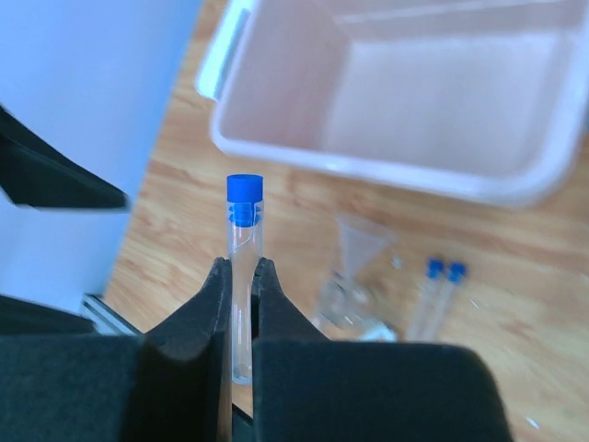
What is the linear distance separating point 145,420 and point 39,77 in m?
0.68

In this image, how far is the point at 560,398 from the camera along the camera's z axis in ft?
1.03

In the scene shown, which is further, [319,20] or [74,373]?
[319,20]

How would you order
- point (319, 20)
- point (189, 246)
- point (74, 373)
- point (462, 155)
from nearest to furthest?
point (74, 373) → point (462, 155) → point (319, 20) → point (189, 246)

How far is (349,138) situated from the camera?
0.46 metres

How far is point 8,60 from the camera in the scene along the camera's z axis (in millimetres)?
528

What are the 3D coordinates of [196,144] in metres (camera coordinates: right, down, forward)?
(-0.157, -0.123, 0.622)

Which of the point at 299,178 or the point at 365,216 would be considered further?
the point at 299,178

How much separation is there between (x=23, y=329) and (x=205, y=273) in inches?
14.88

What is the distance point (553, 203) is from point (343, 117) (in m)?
0.23

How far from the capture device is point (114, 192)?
24.5cm

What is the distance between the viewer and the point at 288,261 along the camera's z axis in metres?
0.48

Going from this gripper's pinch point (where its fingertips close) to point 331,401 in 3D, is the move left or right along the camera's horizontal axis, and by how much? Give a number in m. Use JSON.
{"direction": "right", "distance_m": 0.020}

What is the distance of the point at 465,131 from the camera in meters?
0.39

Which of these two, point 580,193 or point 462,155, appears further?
point 462,155

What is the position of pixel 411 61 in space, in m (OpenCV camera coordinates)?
(0.128, -0.175, 0.441)

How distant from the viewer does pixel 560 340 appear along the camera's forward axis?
1.058 ft

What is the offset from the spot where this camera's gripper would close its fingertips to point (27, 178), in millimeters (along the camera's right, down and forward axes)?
(-143, -44, 76)

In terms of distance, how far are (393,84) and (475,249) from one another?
0.661 feet

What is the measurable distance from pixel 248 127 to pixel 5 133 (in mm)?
239

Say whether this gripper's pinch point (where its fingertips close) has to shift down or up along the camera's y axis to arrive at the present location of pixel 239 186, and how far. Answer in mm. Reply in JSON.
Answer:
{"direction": "up", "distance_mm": 30}

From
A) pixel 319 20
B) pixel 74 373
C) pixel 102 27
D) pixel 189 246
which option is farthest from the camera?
pixel 102 27

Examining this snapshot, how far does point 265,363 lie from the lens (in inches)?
1.29

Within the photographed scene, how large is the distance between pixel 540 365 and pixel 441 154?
200 mm

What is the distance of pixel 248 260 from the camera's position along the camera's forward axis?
13.7cm

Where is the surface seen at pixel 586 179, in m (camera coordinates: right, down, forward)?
(0.235, -0.034, 0.335)

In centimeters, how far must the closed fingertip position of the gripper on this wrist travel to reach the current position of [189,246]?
45.5
